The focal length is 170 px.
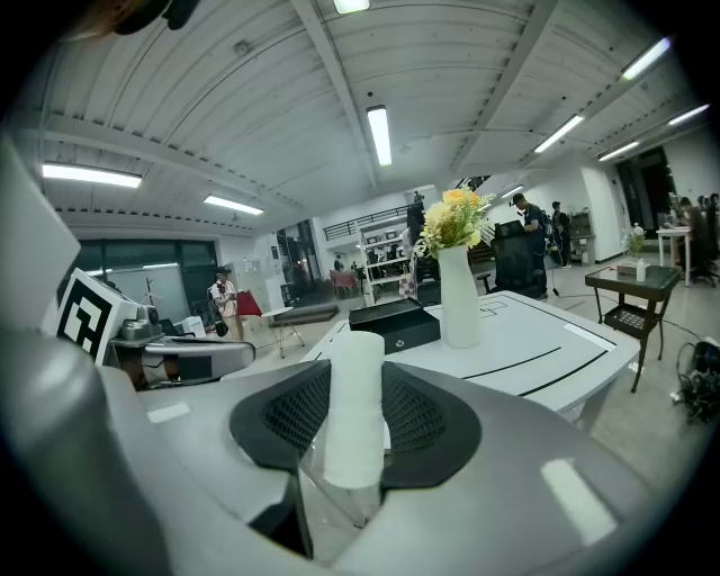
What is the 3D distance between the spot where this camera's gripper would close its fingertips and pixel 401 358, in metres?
0.32

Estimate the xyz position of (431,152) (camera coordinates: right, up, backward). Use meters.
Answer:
(1.392, 2.500, -2.640)

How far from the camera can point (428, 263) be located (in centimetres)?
164.3

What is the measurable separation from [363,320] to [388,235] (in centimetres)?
323.6

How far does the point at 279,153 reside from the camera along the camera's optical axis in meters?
1.97

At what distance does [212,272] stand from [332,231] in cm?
341.6

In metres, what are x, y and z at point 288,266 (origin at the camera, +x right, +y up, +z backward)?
(-2.066, 0.481, -4.751)

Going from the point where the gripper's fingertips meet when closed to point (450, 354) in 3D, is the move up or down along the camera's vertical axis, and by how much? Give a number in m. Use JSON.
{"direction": "down", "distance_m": 0.112}

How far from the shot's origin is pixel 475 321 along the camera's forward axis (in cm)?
33.1

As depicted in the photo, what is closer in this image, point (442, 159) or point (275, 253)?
point (442, 159)

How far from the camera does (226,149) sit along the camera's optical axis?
148.7cm

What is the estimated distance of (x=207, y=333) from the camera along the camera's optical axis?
283.9cm

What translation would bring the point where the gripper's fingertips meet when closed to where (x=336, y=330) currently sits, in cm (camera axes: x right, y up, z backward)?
(-8.6, -14.9, -59.1)

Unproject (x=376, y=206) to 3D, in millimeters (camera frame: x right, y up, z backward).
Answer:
(487, 2137, -4512)

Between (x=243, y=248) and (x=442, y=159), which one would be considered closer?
(x=442, y=159)

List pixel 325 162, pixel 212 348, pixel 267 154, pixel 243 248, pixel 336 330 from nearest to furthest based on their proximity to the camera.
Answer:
pixel 212 348 < pixel 336 330 < pixel 267 154 < pixel 325 162 < pixel 243 248

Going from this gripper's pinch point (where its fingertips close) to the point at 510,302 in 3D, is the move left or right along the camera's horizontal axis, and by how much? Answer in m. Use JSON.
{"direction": "right", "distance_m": 0.553}

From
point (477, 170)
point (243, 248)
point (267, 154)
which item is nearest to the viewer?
point (267, 154)

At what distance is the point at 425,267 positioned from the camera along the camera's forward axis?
165.6cm

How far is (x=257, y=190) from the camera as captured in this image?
260.7 centimetres

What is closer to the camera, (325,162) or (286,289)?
(325,162)

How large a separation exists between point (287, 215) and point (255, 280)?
6.522 feet

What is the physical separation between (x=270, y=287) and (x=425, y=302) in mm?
4436

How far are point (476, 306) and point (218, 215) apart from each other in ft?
15.21

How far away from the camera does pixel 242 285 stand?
3.67m

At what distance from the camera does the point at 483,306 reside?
1.787 feet

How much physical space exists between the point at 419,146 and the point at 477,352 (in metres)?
3.43
